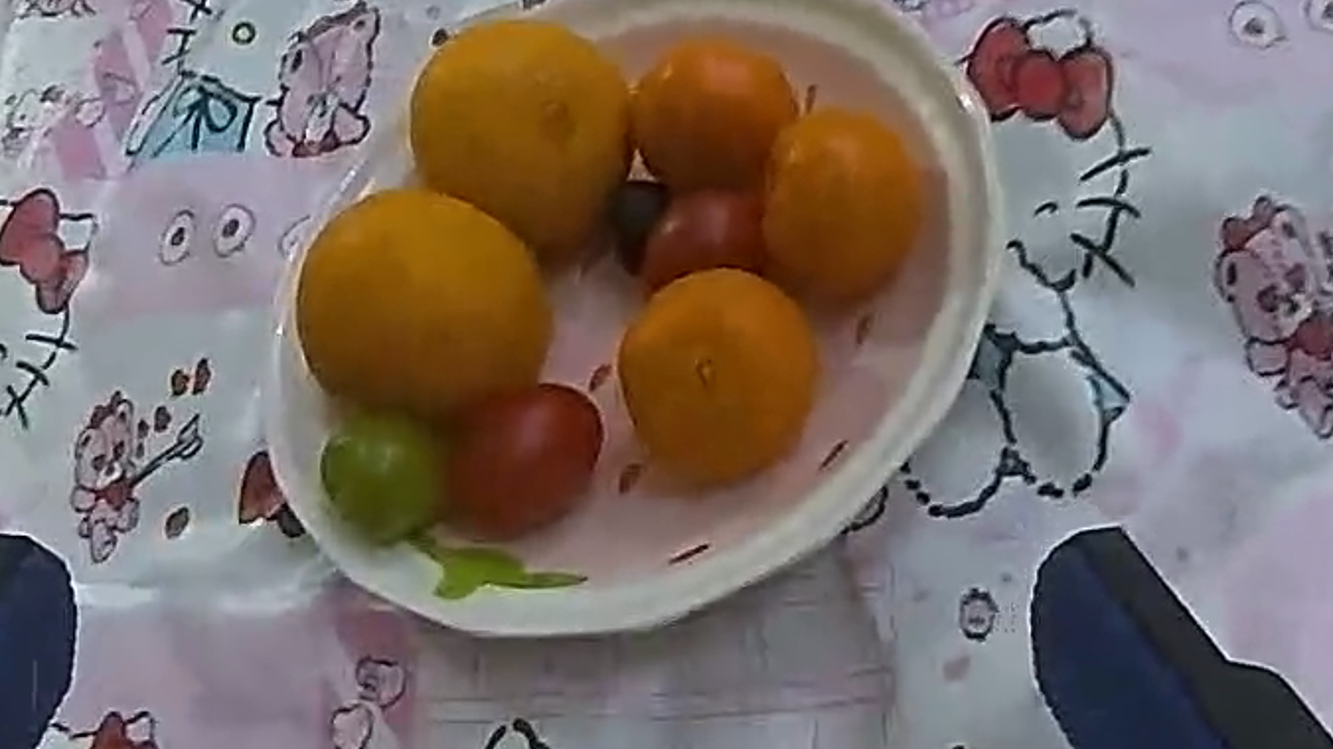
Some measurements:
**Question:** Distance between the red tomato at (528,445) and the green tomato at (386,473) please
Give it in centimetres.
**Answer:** 3.4 centimetres

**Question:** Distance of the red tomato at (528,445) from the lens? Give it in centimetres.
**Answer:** 28.0 centimetres

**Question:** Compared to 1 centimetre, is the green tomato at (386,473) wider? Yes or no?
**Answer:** yes

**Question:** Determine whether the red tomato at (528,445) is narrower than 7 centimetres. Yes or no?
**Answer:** yes

